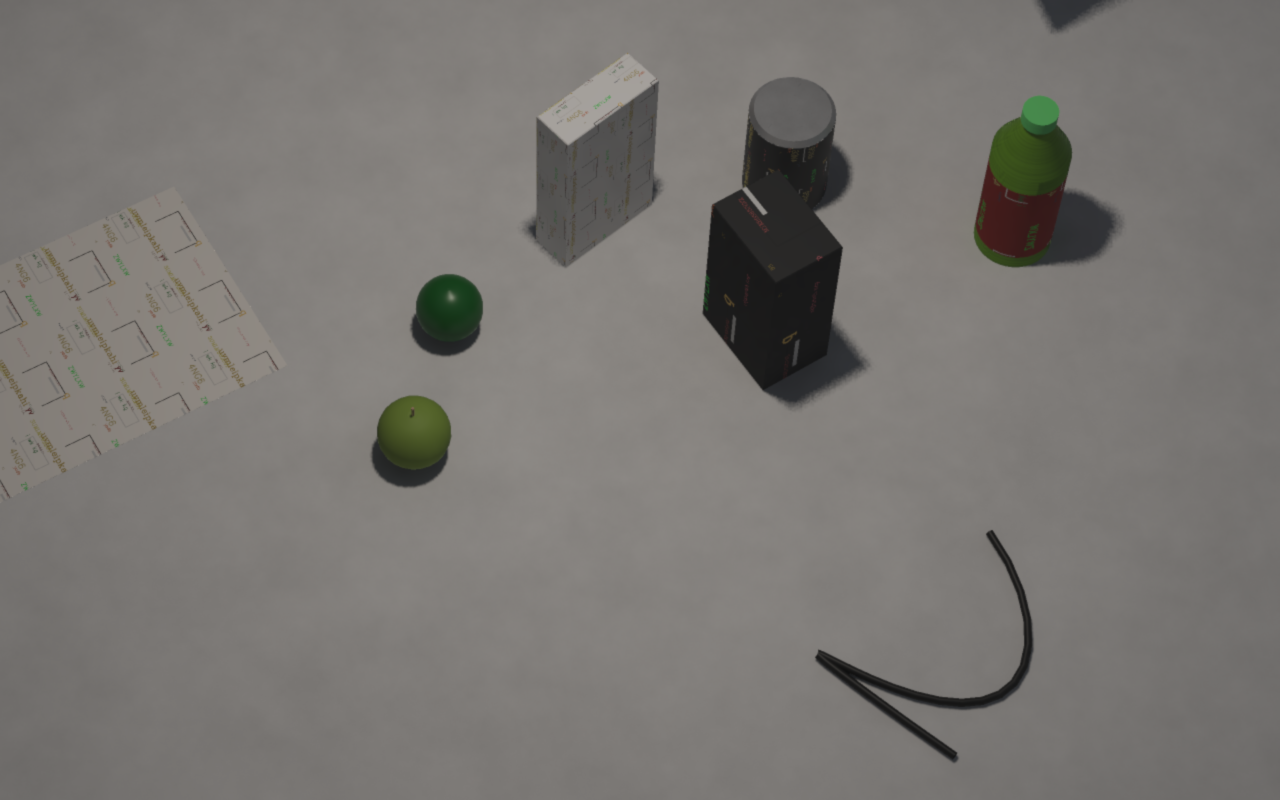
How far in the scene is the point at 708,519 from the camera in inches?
103.01

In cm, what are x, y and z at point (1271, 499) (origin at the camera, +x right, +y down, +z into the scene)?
(52.1, 8.2, 264.2)

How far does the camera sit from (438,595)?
2.573 meters

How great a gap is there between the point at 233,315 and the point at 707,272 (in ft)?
1.323

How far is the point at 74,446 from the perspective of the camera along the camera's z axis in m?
2.634

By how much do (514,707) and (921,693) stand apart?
1.056 ft

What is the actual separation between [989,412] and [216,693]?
681 millimetres

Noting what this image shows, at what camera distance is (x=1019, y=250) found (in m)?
2.731

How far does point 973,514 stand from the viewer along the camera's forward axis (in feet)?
8.616

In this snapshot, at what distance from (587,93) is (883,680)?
53.3 centimetres

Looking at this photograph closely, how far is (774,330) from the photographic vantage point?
2.605 meters

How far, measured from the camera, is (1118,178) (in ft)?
9.204

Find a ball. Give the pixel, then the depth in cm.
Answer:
(449, 307), 265.3 cm

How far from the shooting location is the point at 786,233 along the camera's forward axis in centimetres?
256.6

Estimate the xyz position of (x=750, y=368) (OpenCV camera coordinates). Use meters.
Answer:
(0.093, -0.026, 2.681)
